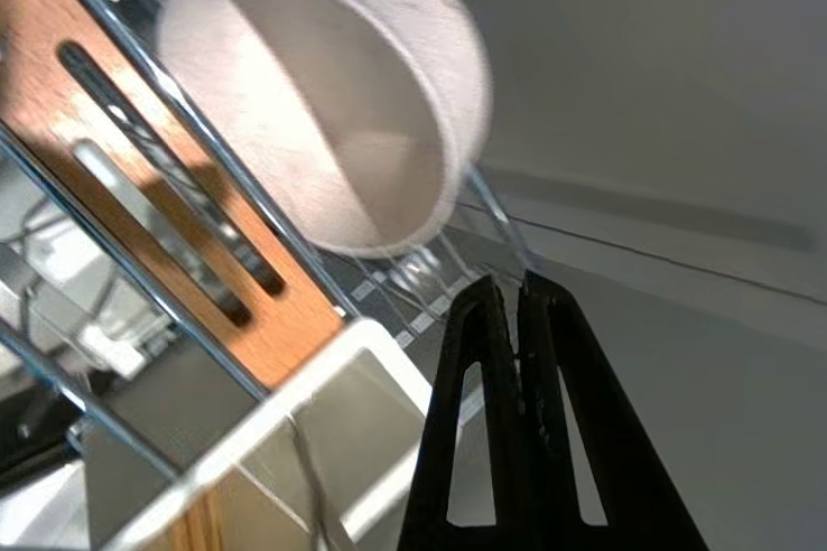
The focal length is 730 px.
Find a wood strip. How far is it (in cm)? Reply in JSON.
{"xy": [288, 325], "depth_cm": 28.3}
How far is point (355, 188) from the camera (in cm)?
28.4
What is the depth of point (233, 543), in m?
0.306
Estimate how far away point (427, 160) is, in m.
0.254
